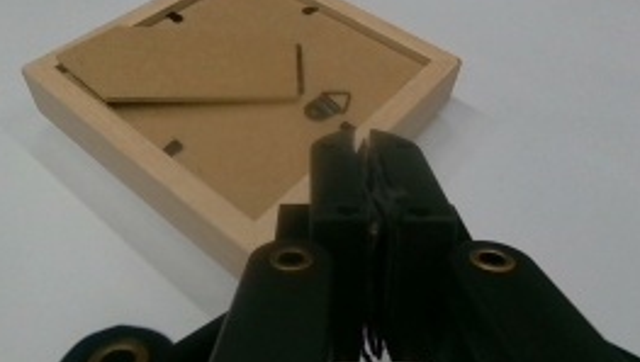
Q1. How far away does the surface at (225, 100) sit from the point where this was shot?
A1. about 188 mm

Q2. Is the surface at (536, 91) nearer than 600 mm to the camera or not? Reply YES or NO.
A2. YES

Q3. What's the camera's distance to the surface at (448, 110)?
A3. about 234 mm

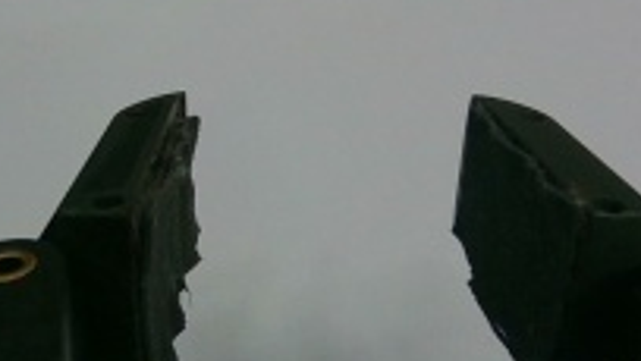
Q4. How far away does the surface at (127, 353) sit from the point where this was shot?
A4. about 79 mm

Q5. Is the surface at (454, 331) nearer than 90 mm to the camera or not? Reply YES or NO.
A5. NO

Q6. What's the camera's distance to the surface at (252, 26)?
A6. about 277 mm

